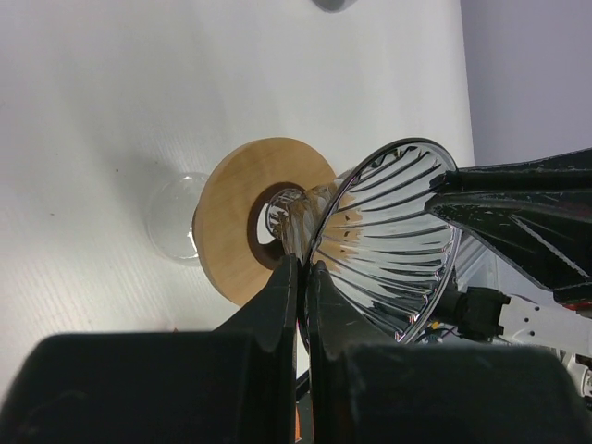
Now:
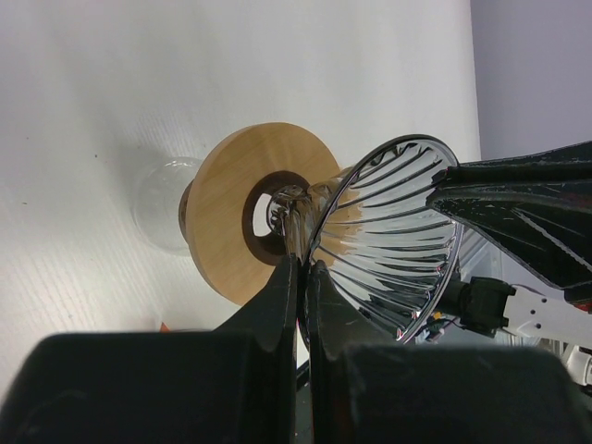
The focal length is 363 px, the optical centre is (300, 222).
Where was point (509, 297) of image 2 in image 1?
[503, 306]
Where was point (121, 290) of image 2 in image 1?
[137, 297]
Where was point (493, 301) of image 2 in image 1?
[489, 309]
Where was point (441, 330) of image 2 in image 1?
[439, 339]
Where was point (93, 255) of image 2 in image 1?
[112, 263]
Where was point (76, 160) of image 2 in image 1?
[98, 175]
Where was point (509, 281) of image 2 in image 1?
[504, 291]
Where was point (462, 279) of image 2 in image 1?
[459, 289]
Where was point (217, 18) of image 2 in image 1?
[228, 44]
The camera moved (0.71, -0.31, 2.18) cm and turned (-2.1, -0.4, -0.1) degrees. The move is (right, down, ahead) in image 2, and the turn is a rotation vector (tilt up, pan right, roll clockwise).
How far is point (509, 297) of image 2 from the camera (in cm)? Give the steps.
In image 1: (503, 306)
Lens distortion: small
Without the rotation = (503, 306) rotated by (2.1, 0.4, 0.1) degrees = (505, 293)
Parallax in x = 505 - 509 = -4 px, too small to triangulate
Estimated depth: about 52.9 cm
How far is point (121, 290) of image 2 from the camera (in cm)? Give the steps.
In image 1: (137, 297)
Lens distortion: small
Without the rotation = (137, 297) rotated by (2.1, 0.4, 0.1) degrees = (141, 283)
Parallax in x = 141 - 121 = 20 px
Pixels from centre = 141 - 300 = -159 px
Depth = (focal length * move right - pixels from centre * move ahead) / parallax = (363 * 0.71 - (-159) * 2.18) / 20 = (257.73 - (-346.62)) / 20 = 604.35 / 20 = 30.2 cm
